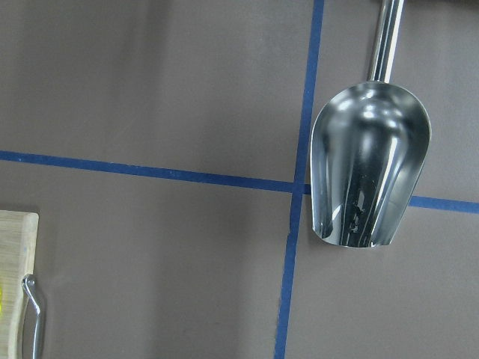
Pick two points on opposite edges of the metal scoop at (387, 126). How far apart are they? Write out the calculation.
Physical size ≈ 9.3 cm
Edge pixels: (321, 110), (430, 138)
Size in pixels = √((430 - 321)² + (138 - 110)²) = 113 px
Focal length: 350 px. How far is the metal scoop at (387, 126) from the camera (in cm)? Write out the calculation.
Distance from the camera = focal length × physical size / size in pixels = 350 × 9.3 / 113 = 28.8 cm
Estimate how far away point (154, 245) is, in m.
0.35
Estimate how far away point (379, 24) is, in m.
0.29
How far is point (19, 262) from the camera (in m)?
0.34
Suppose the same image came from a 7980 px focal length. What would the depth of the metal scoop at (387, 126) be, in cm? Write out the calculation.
Distance from the camera = focal length × physical size / size in pixels = 7980 × 9.3 / 113 = 656.8 cm
